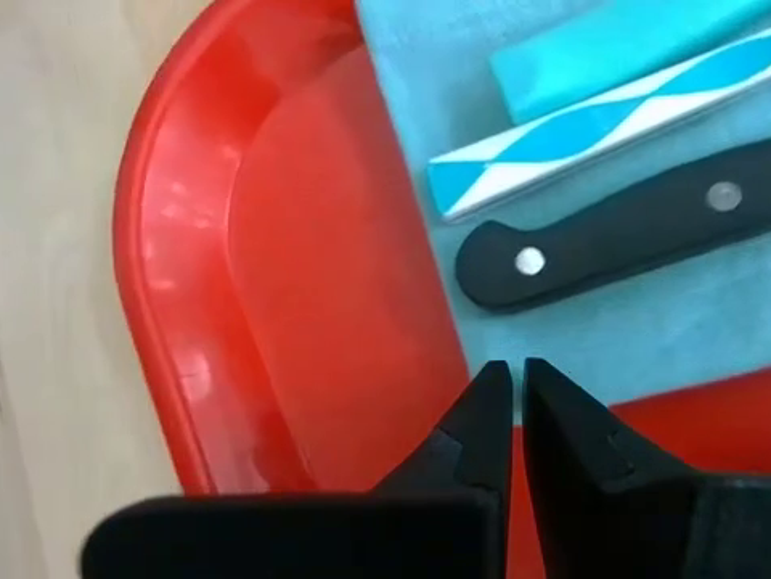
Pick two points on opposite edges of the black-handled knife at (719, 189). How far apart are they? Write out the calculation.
Actual size ~ 1.7 cm
Edges: (708, 157), (738, 241)
Apparent size = sqrt((738 - 708)**2 + (241 - 157)**2) = 89 px
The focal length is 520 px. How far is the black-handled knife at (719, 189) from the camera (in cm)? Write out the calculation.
Distance from the camera = focal length * actual size / apparent size = 520 * 1.7 / 89 = 9.9 cm
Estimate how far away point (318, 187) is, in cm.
14.4
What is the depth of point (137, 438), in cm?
15.9
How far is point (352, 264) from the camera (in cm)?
14.0
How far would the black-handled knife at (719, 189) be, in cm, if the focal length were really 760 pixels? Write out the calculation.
Distance from the camera = focal length * actual size / apparent size = 760 * 1.7 / 89 = 14.5 cm
